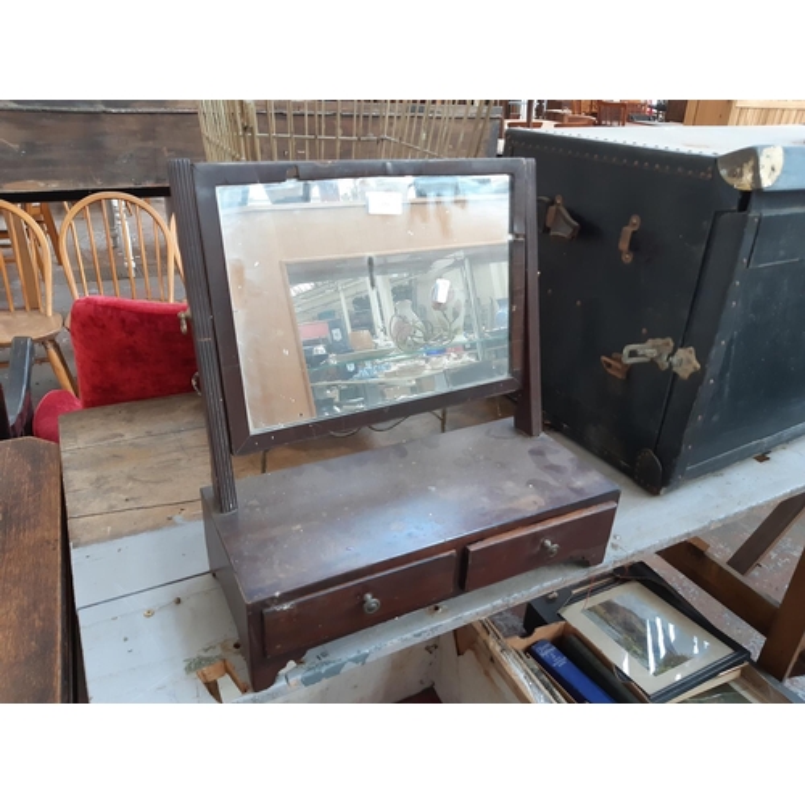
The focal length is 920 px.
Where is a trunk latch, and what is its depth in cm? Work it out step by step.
Position in the image: (654, 356)
Edges: (601, 359), (694, 358)
Size in the image = sqrt((694 - 601)^2 + (359 - 358)^2) = 93 px
True size: about 13.7 cm
Distance = focal length * true size / size in the image = 920 * 13.7 / 93 = 135.5 cm
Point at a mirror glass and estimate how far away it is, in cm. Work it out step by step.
Position in the image: (367, 292)
Edges: (235, 321), (509, 260)
Size in the image = sqrt((509 - 235)^2 + (321 - 260)^2) = 281 px
True size: about 36.4 cm
Distance = focal length * true size / size in the image = 920 * 36.4 / 281 = 119.2 cm
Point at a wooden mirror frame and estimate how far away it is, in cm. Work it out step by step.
Position in the image: (222, 326)
Edges: (194, 316), (535, 280)
Size in the image = sqrt((535 - 194)^2 + (316 - 280)^2) = 343 px
True size: about 41.1 cm
Distance = focal length * true size / size in the image = 920 * 41.1 / 343 = 110.2 cm
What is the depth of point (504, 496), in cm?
120.6
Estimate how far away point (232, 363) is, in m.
1.099
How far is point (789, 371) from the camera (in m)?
1.456
